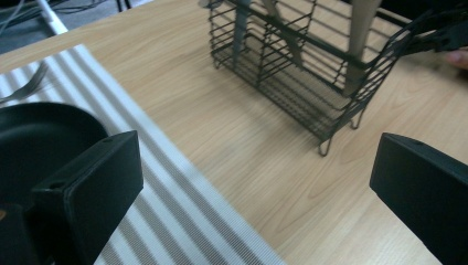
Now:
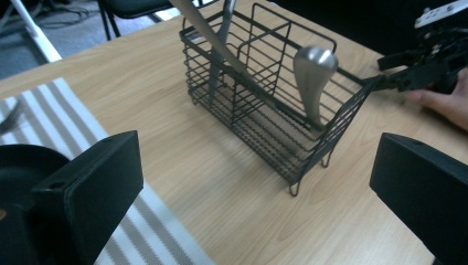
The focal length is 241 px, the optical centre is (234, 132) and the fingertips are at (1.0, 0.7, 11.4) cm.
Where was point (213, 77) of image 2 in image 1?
[236, 41]
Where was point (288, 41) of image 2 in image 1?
out of view
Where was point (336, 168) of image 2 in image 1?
[366, 130]
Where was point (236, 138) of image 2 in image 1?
[263, 99]
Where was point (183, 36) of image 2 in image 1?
out of view
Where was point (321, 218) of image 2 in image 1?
[353, 177]
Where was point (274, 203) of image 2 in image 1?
[303, 162]
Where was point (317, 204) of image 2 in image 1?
[348, 164]
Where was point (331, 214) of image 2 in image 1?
[363, 174]
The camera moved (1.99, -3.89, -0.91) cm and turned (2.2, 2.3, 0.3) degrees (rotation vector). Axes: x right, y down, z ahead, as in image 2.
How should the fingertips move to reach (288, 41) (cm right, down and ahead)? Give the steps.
Match in image 1: out of view, so can't triangulate
Estimated depth ≈ 26.2 cm
Right of the camera ≈ 6.0 cm
Down from the camera ≈ -10.0 cm
Offset = (right, down, depth) − fingertips = (6.0, -10.0, 26.2) − (1.0, 0.7, 11.4) = (5.0, -10.7, 14.8) cm
Would closing now pinch that exact spot? no
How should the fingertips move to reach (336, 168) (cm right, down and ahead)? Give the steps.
Match in image 1: (366, 130)
Lens distortion: small
With the camera's turn undone = (366, 130) rotated by (-2.2, -2.3, -0.3) degrees = (354, 139)
Parallax in y = 139 − 168 = -29 px
Pixels from centre = 139 − 132 = 7 px
Depth = (focal length × move down − pixels from centre × move ahead) / parallax = (241 × (-3.89) − 7 × (-0.91)) / (-29) = (-937.49 − (-6.37)) / (-29) = -931.12 / (-29) = 32.1 cm
Right of the camera = (x − centre x) × depth / focal length = (336 − 234) × 32.1 / 241 = 13.6 cm
Down from the camera = (y − centre y) × depth / focal length = (168 − 132) × 32.1 / 241 = 4.8 cm
Offset = (right, down, depth) − fingertips = (13.6, 4.8, 32.1) − (1.0, 0.7, 11.4) = (12.6, 4.1, 20.7) cm
Would closing now pinch that exact spot? no
